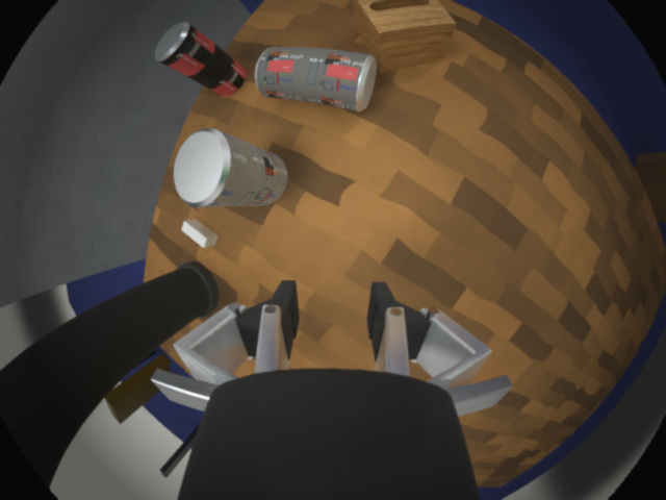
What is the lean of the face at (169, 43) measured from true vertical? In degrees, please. 89
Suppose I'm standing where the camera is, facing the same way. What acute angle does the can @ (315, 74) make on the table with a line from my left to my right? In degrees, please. 17
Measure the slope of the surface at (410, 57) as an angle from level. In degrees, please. 90
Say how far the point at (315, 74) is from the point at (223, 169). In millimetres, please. 129
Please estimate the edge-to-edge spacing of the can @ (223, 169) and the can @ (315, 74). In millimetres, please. 65
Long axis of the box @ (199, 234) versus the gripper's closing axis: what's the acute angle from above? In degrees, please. 28
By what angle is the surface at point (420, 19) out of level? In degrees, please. 0
